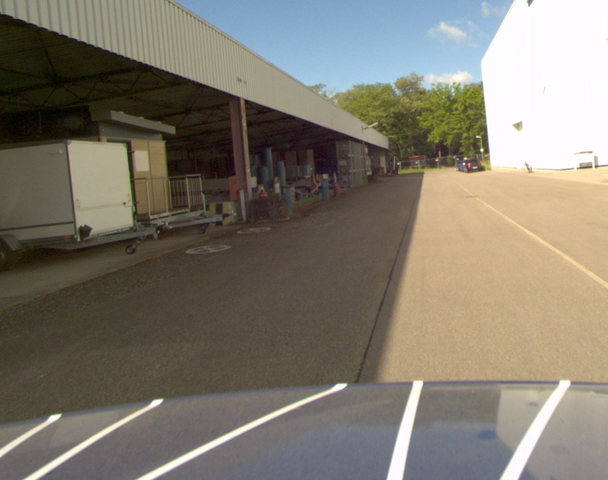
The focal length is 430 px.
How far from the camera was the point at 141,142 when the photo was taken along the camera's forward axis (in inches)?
512

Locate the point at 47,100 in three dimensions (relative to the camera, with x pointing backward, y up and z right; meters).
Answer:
(-15.61, 4.50, -7.66)

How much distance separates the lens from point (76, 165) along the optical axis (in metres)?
9.68

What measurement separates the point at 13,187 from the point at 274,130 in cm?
2683

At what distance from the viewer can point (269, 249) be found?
10.1m

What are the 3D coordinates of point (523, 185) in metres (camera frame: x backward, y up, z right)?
(-19.03, 2.42, 10.56)

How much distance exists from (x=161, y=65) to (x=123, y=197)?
2.99 metres

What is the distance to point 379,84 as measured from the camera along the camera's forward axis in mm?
70228

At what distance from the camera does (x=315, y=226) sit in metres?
12.9

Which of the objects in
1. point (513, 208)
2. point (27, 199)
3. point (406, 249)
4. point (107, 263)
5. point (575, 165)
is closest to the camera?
point (406, 249)

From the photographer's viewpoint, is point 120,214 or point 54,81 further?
point 54,81

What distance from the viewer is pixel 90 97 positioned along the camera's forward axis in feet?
59.6

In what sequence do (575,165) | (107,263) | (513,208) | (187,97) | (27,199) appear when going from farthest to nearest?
(575,165)
(187,97)
(513,208)
(107,263)
(27,199)

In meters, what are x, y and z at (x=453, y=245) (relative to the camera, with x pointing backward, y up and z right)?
(-8.18, -0.14, 2.93)

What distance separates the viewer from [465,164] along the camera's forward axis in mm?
47130

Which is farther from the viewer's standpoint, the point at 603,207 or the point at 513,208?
the point at 513,208

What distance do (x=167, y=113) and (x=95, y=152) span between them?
543 inches

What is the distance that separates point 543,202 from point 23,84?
16696mm

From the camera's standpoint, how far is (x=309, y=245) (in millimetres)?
9948

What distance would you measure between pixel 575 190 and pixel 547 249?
32.3 feet

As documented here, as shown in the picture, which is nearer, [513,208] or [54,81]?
[513,208]

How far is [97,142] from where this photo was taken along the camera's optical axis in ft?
37.7

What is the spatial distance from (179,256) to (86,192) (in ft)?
6.96
